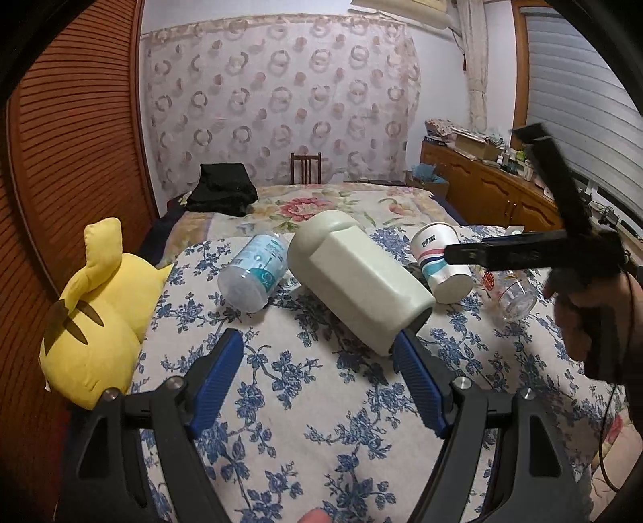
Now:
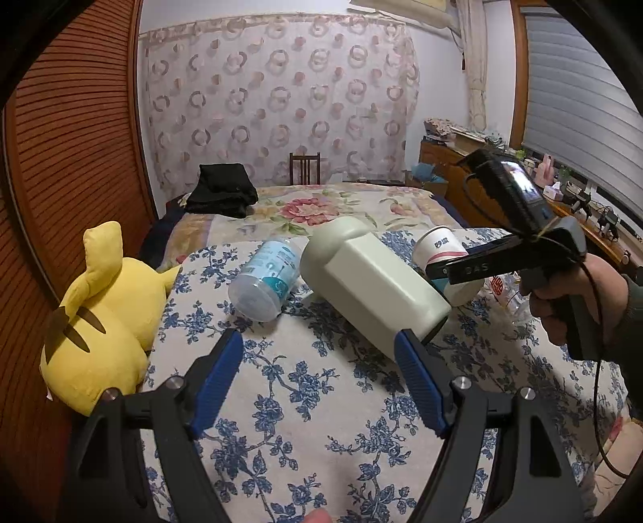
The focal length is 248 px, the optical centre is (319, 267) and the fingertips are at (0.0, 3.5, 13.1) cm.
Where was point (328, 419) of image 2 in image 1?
[309, 408]
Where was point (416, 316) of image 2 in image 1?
[398, 307]
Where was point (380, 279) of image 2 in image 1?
[364, 271]
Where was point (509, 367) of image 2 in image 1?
[499, 364]
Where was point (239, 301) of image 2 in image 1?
[228, 292]
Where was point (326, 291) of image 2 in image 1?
[311, 283]
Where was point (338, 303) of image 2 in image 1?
[324, 295]
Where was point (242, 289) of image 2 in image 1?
[231, 280]
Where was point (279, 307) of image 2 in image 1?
[265, 297]
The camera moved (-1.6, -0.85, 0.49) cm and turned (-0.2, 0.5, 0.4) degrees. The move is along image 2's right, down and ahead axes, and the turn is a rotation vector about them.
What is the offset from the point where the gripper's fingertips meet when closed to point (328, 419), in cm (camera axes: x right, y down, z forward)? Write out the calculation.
In image 1: (309, 408)
Lens distortion: too large to triangulate
Estimated depth ~ 16.7 cm
Right of the camera ~ 0.7 cm
Down from the camera ~ 11.9 cm
Offset = (right, down, depth) - fingertips = (0.7, 11.9, 16.7) - (0.0, 3.5, 13.1) = (0.7, 8.4, 3.6) cm
Between the fingers? no
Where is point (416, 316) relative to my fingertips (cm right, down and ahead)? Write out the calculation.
In image 1: (398, 307)
Lens distortion: too large to triangulate
Estimated depth ~ 17.2 cm
Right of the camera ~ 7.3 cm
Down from the camera ~ 3.7 cm
Offset = (right, down, depth) - fingertips = (7.3, 3.7, 17.2) - (0.0, 3.5, 13.1) = (7.3, 0.2, 4.1) cm
Between the fingers? no
